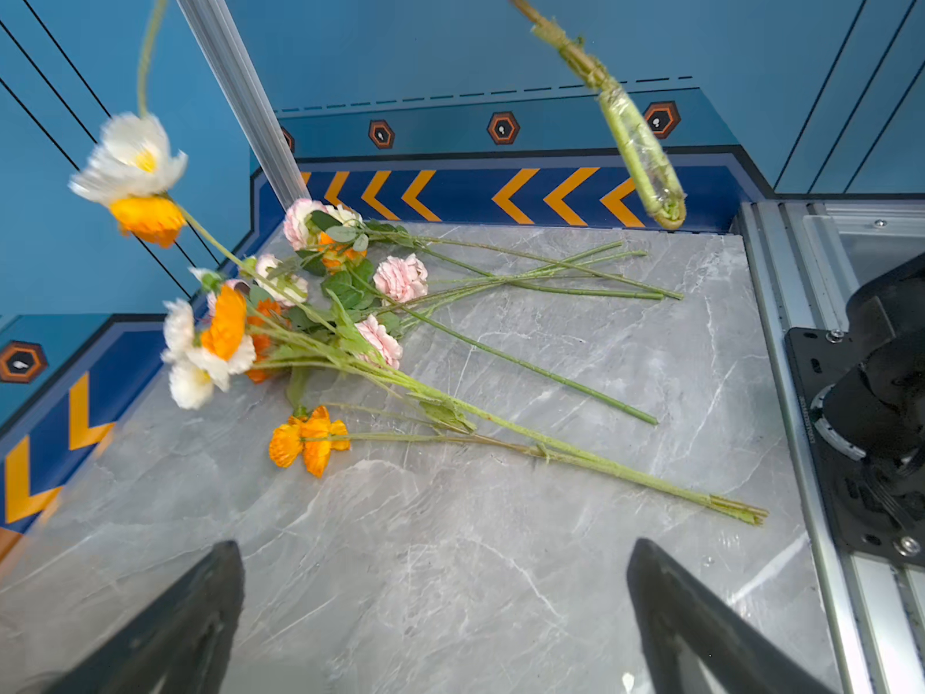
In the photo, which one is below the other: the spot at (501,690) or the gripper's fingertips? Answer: In the photo, the spot at (501,690) is below the gripper's fingertips.
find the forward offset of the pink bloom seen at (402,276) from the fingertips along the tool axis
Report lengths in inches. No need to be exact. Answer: 16 inches forward.
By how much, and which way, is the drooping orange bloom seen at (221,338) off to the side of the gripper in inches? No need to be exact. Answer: For the drooping orange bloom seen at (221,338): 7 inches to the left.
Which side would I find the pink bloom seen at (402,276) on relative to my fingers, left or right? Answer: Left, no doubt.
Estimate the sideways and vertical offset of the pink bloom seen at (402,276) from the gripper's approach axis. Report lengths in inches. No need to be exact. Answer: Aligning the claw with the pink bloom seen at (402,276) in gripper coordinates takes 2 inches to the left and 3 inches down.
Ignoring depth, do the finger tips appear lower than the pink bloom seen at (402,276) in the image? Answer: Yes.
